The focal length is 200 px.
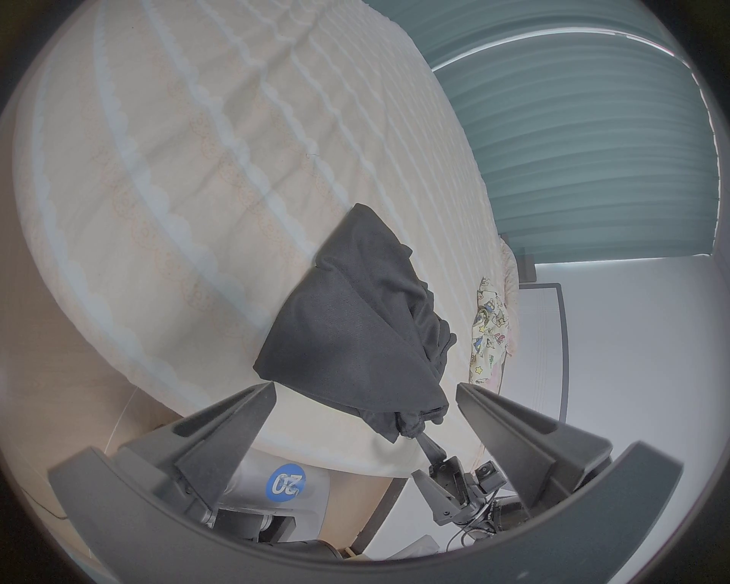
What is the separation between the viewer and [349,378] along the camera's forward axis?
177mm

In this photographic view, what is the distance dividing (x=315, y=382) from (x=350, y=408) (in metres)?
0.064

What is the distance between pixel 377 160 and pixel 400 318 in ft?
0.738

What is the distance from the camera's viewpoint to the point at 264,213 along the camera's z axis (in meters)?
0.142

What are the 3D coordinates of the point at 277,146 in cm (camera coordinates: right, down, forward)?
(-8.0, -13.5, 14.7)

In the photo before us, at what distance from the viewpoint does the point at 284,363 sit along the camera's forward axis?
5.49 inches

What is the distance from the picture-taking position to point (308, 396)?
6.30 inches

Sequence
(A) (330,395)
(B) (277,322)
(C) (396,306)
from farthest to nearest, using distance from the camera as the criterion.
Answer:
(C) (396,306) → (A) (330,395) → (B) (277,322)

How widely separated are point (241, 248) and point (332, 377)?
5.10 inches

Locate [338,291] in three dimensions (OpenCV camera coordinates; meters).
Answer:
(-0.023, -0.001, 0.169)

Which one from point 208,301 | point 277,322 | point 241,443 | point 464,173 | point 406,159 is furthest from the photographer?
point 464,173

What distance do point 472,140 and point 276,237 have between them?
1.640 m

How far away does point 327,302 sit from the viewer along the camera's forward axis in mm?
164

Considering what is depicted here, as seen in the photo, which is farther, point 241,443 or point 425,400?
point 425,400

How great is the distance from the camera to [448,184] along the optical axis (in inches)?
18.98

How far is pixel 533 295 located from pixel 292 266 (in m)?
1.823

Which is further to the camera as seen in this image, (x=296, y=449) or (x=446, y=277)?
(x=446, y=277)

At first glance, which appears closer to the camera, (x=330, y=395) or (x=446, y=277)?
(x=330, y=395)

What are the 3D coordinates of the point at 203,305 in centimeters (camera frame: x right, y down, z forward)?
(-10.8, 0.9, 11.0)

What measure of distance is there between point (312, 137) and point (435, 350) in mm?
309

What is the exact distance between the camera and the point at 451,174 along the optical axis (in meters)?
0.515

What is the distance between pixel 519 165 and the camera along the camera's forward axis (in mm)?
1039

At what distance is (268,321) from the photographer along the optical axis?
0.470 feet
